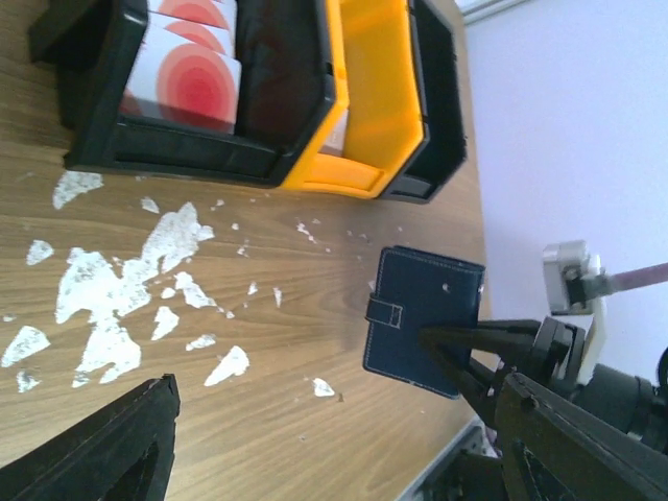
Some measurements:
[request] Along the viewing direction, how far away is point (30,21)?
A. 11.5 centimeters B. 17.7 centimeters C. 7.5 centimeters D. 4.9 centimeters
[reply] B.
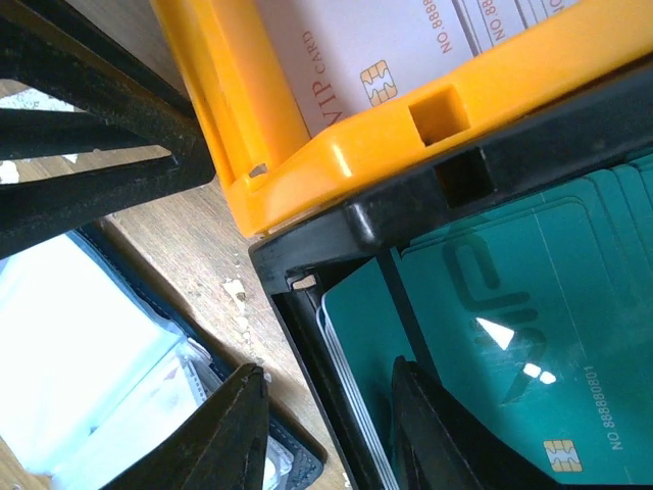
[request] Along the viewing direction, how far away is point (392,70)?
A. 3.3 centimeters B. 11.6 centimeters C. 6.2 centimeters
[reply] B.
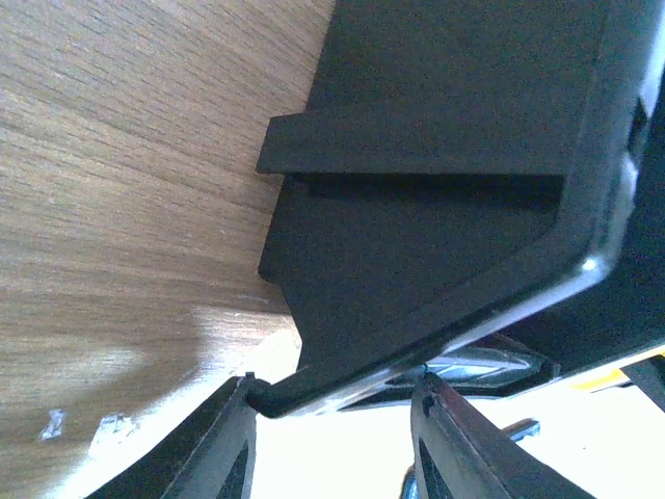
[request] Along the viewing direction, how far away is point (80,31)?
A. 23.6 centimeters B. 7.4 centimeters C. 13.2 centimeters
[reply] B.
